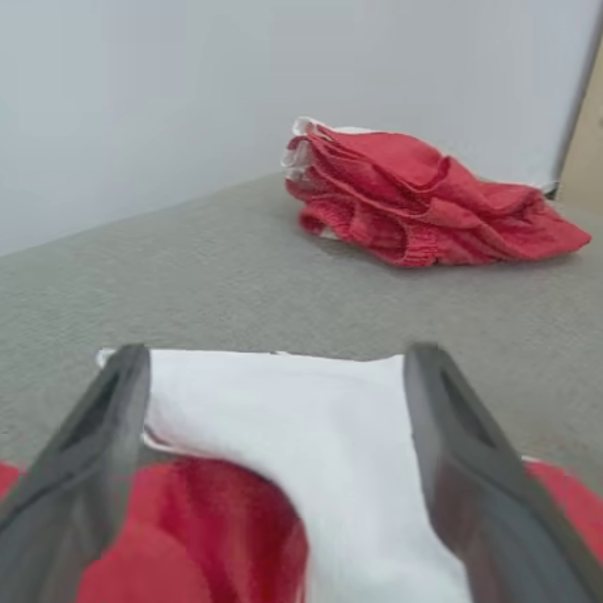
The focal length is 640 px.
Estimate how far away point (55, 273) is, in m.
0.347
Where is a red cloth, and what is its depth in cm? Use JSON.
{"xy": [389, 192], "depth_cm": 37.1}
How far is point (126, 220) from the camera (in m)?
0.422
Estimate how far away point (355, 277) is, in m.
0.359
